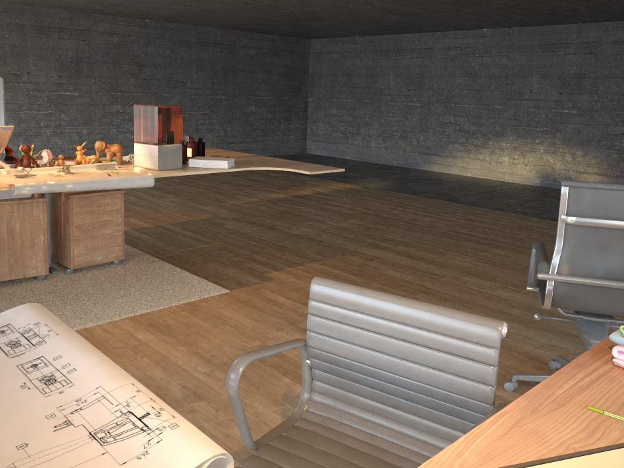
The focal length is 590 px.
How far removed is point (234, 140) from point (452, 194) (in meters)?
5.28

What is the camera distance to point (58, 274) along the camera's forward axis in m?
4.13

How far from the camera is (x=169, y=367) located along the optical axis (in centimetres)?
287

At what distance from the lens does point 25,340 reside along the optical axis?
1359 millimetres

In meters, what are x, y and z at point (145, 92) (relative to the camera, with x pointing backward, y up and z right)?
(-10.56, 2.59, -3.05)

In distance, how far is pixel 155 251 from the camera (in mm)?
4817

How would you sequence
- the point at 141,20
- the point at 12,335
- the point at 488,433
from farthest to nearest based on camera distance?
the point at 141,20, the point at 12,335, the point at 488,433

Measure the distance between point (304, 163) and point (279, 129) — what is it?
8.27m

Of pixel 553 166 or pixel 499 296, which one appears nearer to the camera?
pixel 499 296

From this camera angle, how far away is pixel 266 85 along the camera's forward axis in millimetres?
12434

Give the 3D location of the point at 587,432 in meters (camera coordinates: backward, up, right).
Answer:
(-1.09, -0.35, 0.49)

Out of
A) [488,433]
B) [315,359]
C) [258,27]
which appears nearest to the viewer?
[488,433]

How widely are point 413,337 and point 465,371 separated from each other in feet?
0.43

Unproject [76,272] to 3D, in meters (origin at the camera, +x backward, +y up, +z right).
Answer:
(-4.20, -0.27, -1.67)

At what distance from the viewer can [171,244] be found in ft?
16.5

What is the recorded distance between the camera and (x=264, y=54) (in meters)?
12.2

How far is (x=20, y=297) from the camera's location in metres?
3.67

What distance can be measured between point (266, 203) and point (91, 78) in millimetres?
4863

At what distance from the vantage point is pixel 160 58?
34.8ft

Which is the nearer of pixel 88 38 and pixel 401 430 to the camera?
pixel 401 430

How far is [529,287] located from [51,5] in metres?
8.75

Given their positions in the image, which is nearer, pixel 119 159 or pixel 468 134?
pixel 119 159

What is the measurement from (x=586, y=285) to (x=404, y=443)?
1290 millimetres
